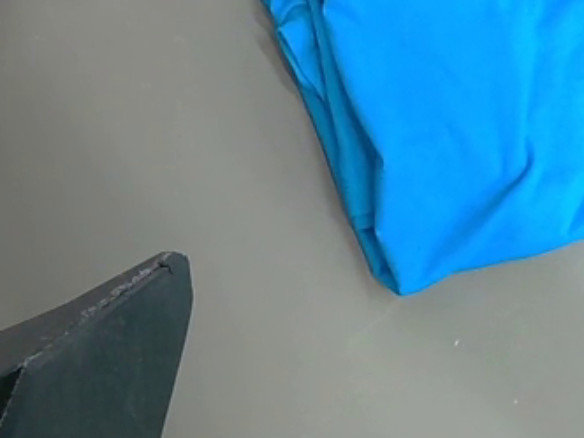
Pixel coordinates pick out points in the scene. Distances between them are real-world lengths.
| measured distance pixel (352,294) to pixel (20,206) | 19 cm |
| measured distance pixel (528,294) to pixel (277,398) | 17 cm |
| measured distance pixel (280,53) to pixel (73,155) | 13 cm |
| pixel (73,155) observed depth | 39 cm |
